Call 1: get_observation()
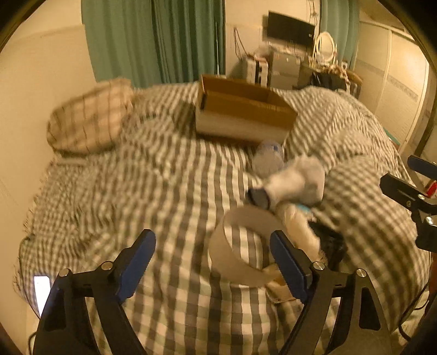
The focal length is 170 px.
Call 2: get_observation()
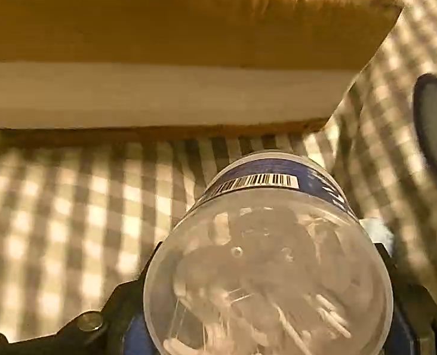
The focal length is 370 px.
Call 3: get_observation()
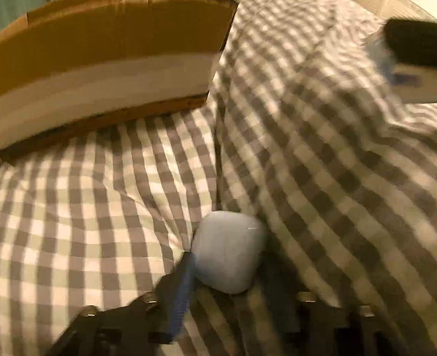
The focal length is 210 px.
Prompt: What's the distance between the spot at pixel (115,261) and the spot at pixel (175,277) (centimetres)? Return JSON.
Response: {"answer_cm": 3.9}

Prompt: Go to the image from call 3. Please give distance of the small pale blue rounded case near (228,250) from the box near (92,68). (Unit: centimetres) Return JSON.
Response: {"answer_cm": 17.1}

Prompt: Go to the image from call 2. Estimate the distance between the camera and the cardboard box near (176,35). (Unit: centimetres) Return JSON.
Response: {"answer_cm": 14.5}

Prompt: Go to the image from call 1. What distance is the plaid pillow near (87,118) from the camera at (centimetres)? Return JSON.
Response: {"answer_cm": 37.4}

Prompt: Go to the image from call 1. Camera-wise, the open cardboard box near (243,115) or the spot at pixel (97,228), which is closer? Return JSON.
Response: {"answer": "spot at pixel (97,228)"}

